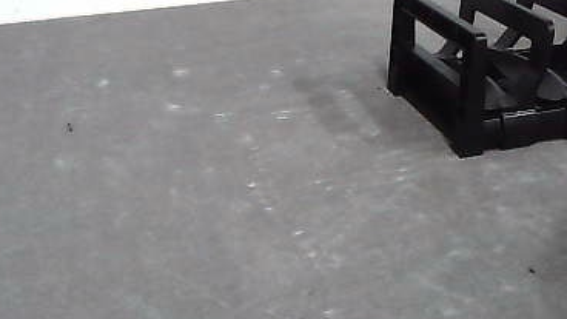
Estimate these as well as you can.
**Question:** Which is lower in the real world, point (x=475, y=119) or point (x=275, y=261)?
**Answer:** Point (x=275, y=261).

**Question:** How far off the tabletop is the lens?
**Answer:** About 21.5 centimeters.

